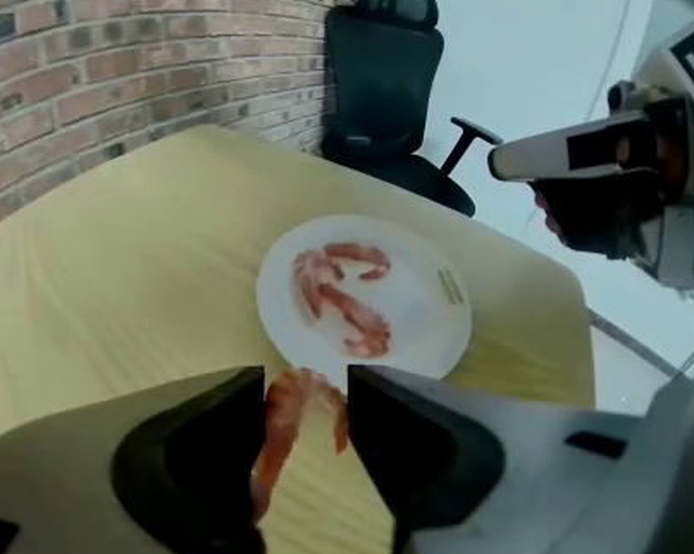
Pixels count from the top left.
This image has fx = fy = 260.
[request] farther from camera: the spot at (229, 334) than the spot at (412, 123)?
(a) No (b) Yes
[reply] a
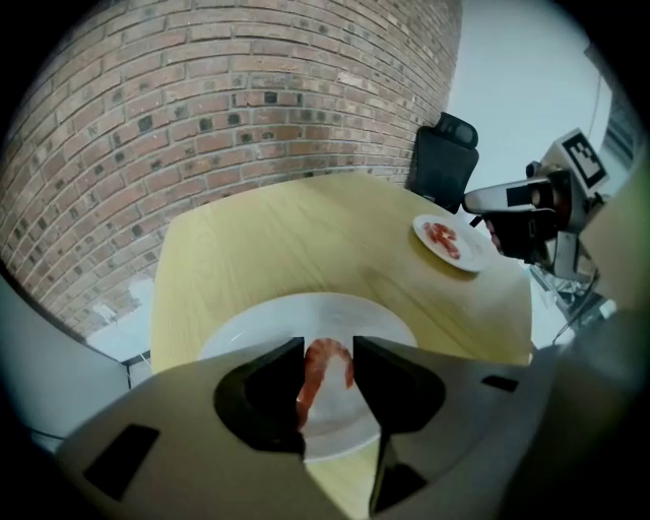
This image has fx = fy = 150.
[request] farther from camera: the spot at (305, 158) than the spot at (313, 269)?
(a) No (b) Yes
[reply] b
